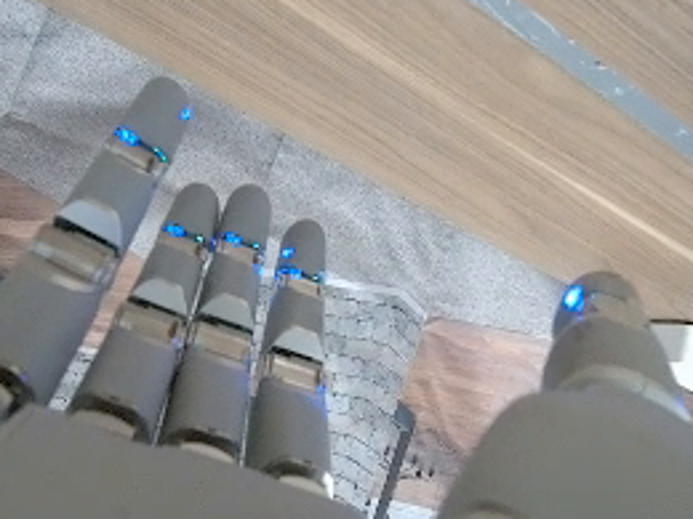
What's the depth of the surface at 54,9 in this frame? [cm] The camera is 46.2 cm from the surface at 54,9.
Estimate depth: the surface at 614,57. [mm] Close to 326 mm.
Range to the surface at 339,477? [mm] Looks like 597 mm.
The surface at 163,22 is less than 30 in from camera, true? Yep.
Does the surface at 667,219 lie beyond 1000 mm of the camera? Nope.
